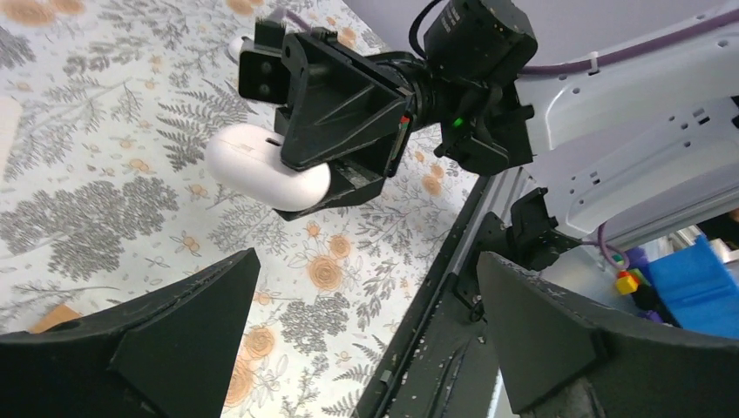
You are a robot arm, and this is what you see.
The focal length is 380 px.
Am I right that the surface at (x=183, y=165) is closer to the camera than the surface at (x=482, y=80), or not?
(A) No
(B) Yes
A
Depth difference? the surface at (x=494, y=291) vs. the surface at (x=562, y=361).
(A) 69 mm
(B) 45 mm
B
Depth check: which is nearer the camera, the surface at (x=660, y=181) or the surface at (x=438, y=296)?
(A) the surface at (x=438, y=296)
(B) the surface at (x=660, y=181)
B
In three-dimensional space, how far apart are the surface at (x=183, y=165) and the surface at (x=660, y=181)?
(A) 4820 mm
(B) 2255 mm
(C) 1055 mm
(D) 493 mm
D
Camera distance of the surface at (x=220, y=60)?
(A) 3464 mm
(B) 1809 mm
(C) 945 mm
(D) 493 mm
D
